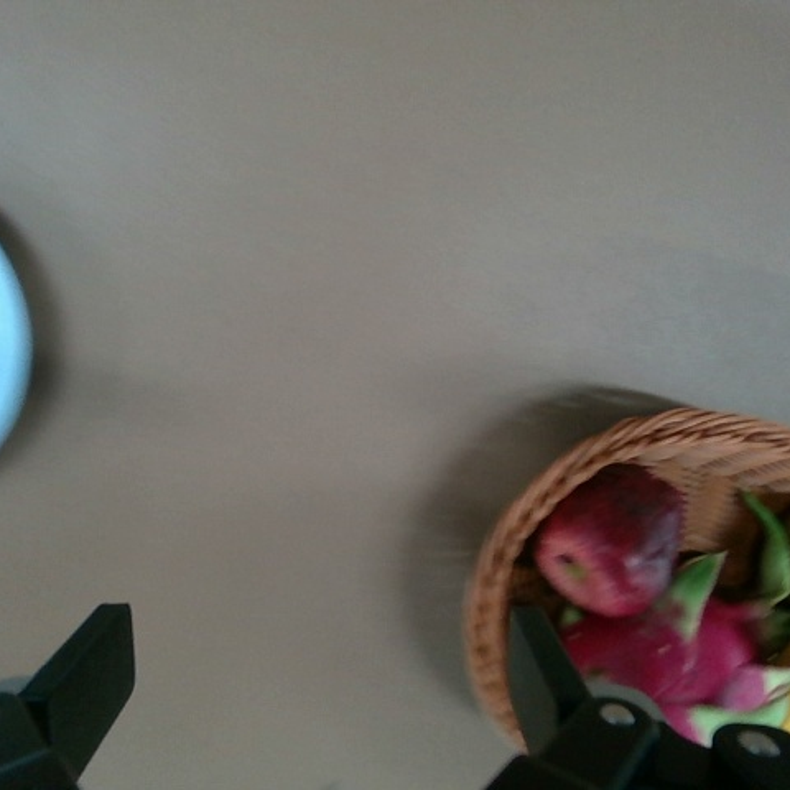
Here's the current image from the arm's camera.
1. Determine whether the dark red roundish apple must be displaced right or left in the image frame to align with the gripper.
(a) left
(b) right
(a)
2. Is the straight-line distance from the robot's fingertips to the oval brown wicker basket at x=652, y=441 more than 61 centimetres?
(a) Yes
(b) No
(b)
